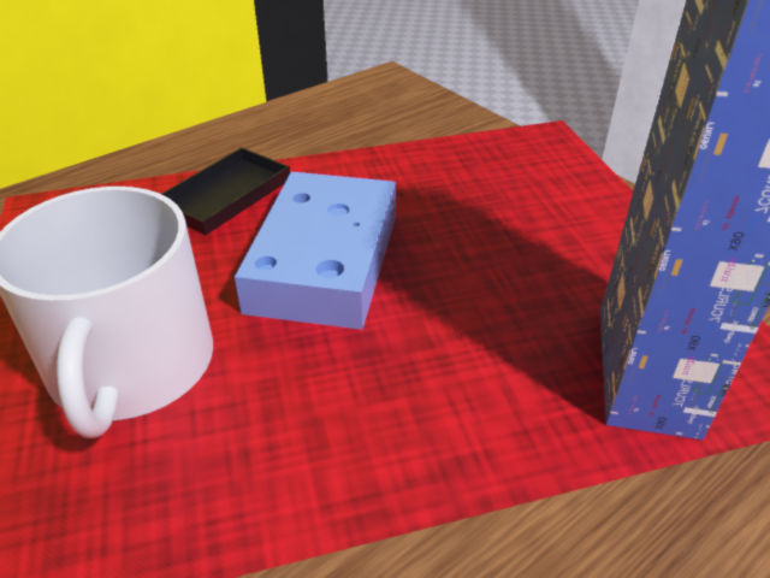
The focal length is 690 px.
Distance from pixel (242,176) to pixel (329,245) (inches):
5.6 in
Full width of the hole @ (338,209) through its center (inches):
0.5 in
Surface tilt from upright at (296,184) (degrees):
90°
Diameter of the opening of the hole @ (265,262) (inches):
0.5 in
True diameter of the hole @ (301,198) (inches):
0.4 in
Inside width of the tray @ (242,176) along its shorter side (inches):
1.8 in
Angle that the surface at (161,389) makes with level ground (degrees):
90°
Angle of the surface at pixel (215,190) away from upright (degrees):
90°
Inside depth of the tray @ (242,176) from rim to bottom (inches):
0.4 in
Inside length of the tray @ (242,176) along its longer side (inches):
3.2 in
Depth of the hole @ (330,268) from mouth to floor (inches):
0.3 in
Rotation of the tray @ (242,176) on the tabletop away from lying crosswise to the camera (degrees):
54°
